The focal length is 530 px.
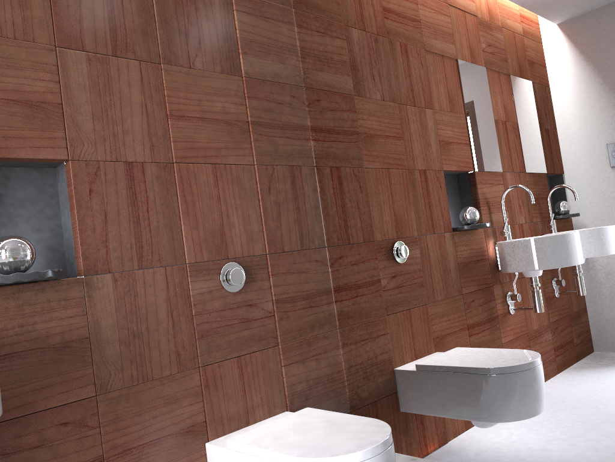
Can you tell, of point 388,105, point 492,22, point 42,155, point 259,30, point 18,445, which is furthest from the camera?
point 259,30

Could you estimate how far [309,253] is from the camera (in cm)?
199

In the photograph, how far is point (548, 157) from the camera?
1.43m

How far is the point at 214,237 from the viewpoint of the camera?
1725 millimetres

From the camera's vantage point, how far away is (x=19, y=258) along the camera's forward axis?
128 centimetres

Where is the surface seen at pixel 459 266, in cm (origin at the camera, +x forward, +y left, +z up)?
(165, -47, -11)

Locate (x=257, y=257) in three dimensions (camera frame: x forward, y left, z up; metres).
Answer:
(1.83, 0.17, -0.09)

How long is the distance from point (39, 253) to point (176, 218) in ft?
1.28

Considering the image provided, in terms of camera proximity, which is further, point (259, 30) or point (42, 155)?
point (259, 30)

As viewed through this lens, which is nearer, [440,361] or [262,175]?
[440,361]

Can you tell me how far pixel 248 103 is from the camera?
1889mm

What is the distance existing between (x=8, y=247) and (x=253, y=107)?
95 cm

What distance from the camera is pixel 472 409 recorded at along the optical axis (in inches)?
64.9

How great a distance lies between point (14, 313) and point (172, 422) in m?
0.54

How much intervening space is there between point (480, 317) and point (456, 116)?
0.61 m

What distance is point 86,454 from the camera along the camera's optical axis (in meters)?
1.38

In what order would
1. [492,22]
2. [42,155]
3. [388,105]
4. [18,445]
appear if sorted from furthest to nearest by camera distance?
1. [388,105]
2. [492,22]
3. [42,155]
4. [18,445]

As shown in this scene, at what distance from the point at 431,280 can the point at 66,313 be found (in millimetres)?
1086

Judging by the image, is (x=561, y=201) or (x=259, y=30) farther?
(x=259, y=30)

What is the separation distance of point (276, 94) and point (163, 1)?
1.64 ft

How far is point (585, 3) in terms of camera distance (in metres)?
1.34

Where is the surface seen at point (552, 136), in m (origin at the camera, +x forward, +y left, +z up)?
(1.42, -0.65, 0.25)

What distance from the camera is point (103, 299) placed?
146 cm
